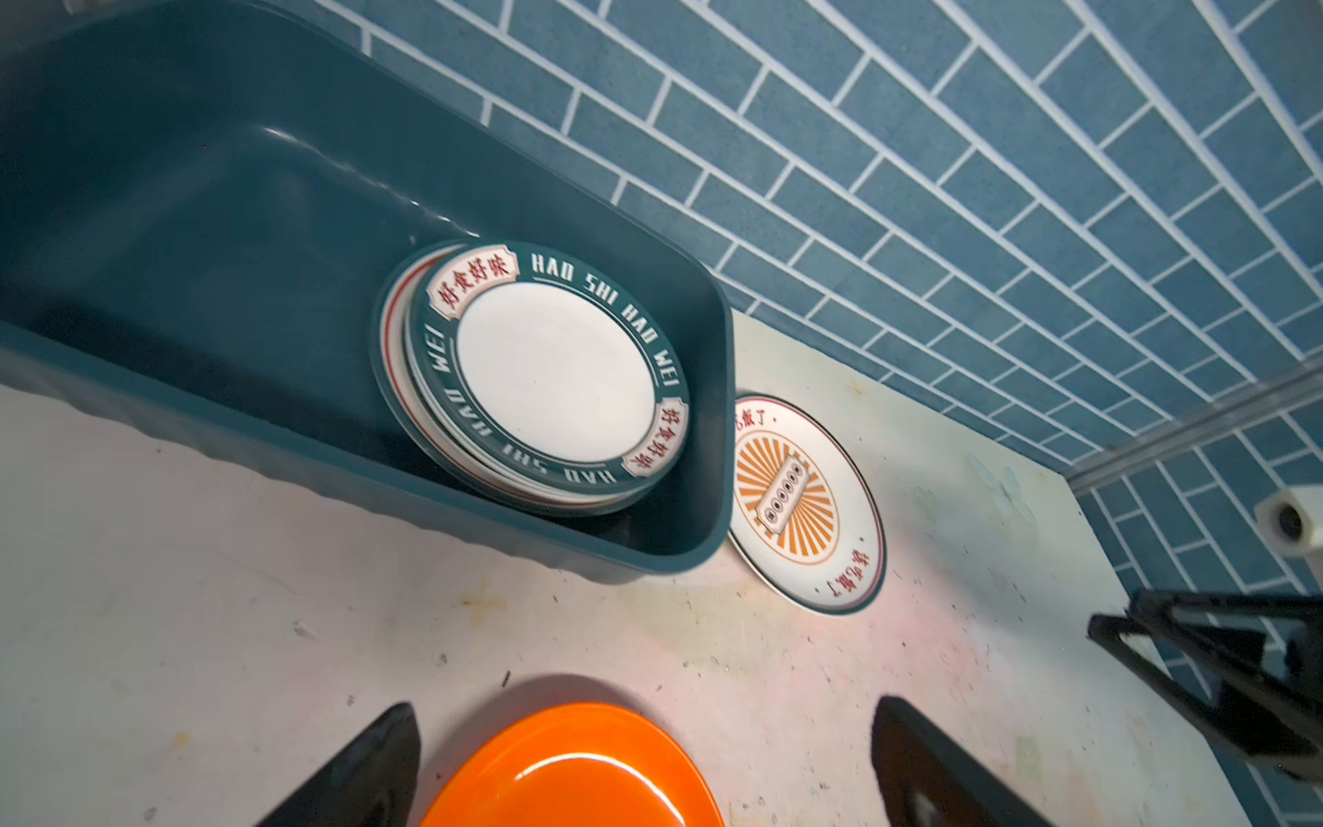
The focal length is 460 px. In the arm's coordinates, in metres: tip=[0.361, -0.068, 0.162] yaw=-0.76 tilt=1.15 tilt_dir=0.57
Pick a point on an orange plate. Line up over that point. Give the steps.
Orange plate: pixel (586, 765)
Spot straight below the gripper: (484, 770)
Offset right in the image ≈ 0.047 m
Offset up in the image ≈ 0.003 m
Image right, in the arm's axes = (cos(yaw), sin(yaw)) = (cos(-0.76), sin(-0.76)) = (0.725, -0.689)
Image up, in the arm's axes = (-sin(yaw), cos(yaw)) = (0.689, 0.725)
Move = offset right × image right + offset up × image up = 0.047 × (0.725, -0.689) + 0.003 × (0.689, 0.725) = (0.036, -0.030) m
Goal = tip + move = (0.361, -0.068) + (0.036, -0.030) = (0.397, -0.098) m
Distance to move = √(0.036² + (-0.030)²) = 0.047 m
Lined up already (within 0.02 m)? 0.047 ≥ 0.02, so no
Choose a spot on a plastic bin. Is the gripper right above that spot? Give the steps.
Plastic bin: pixel (227, 174)
Spot straight below the gripper: (484, 770)
Offset right in the image ≈ -0.204 m
Offset up in the image ≈ 0.282 m
Image right, in the arm's axes = (cos(yaw), sin(yaw)) = (cos(-0.76), sin(-0.76)) = (0.725, -0.689)
Image up, in the arm's axes = (-sin(yaw), cos(yaw)) = (0.689, 0.725)
Move = offset right × image right + offset up × image up = -0.204 × (0.725, -0.689) + 0.282 × (0.689, 0.725) = (0.046, 0.345) m
Goal = tip + move = (0.361, -0.068) + (0.046, 0.345) = (0.407, 0.277) m
Distance to move = √(0.046² + 0.345²) = 0.348 m
Lined up (within 0.02 m)? 0.348 ≥ 0.02, so no
